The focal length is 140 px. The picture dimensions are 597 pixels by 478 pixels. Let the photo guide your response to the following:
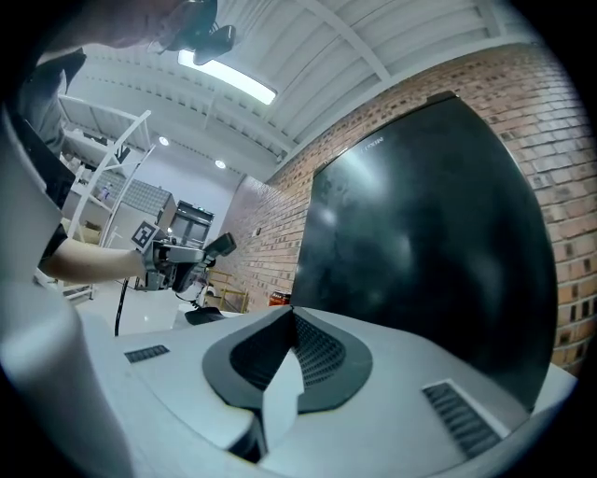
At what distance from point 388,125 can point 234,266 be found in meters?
2.364

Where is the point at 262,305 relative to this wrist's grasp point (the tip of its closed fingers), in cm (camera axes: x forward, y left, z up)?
(101.8, 28.6, -53.3)

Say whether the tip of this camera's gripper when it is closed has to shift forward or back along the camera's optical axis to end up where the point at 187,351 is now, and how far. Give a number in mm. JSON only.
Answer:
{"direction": "back", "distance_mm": 57}

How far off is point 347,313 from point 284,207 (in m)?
1.298

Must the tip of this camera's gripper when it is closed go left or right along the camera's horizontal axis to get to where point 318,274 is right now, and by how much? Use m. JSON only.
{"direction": "right", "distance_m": 0.047}

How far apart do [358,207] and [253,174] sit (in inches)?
98.95

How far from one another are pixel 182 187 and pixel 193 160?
4.172ft

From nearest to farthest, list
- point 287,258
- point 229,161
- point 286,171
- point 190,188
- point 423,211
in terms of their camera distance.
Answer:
1. point 423,211
2. point 287,258
3. point 286,171
4. point 229,161
5. point 190,188

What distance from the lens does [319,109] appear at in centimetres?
142.8

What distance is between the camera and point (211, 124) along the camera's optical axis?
1.632 metres

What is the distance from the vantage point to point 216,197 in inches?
209.83

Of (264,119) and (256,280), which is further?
(264,119)

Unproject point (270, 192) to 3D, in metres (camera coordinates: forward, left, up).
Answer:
(1.979, 0.388, 0.650)

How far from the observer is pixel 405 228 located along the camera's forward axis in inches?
5.98

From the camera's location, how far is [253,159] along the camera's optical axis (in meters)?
2.018

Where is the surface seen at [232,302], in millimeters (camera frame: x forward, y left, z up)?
(1611, 813, -833)

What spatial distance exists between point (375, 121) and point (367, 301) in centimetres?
120.5

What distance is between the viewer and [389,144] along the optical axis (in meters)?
0.200

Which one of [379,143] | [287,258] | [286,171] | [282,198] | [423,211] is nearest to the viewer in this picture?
[423,211]

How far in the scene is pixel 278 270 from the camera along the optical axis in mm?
1112

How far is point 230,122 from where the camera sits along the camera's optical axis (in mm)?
1715

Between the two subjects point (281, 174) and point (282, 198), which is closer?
point (282, 198)

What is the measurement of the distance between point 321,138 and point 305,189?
684 mm

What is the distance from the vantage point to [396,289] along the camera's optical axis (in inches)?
5.44

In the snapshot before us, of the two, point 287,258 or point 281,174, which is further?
point 281,174

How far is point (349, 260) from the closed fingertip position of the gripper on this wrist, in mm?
136

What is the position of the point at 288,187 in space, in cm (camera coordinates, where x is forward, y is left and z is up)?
(150.5, 8.9, 55.6)
